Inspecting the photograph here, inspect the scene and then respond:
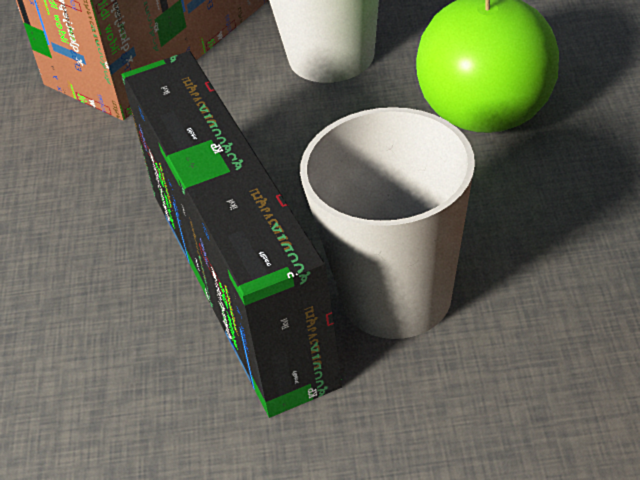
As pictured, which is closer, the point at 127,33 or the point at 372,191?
the point at 372,191

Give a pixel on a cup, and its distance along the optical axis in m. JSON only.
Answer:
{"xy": [384, 184], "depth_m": 0.585}

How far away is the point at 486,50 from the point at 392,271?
0.156 meters

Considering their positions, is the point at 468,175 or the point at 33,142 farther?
the point at 33,142

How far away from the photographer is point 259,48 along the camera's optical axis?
754 mm

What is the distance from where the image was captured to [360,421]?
548 mm

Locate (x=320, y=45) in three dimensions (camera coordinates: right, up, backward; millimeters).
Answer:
(0, 114, -699)

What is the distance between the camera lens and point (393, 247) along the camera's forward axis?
1.704 ft

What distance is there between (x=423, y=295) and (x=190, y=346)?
121mm

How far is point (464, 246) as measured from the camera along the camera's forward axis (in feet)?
2.027

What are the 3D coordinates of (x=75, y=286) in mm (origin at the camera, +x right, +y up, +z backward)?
(-128, -24, -625)

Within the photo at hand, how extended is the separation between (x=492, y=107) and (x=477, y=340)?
5.33 inches

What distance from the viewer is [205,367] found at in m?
0.579

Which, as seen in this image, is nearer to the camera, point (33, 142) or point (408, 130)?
point (408, 130)

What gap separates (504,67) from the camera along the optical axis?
0.625 m

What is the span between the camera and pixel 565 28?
0.738 m

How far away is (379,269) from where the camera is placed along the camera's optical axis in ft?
1.750

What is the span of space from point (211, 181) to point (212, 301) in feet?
0.254
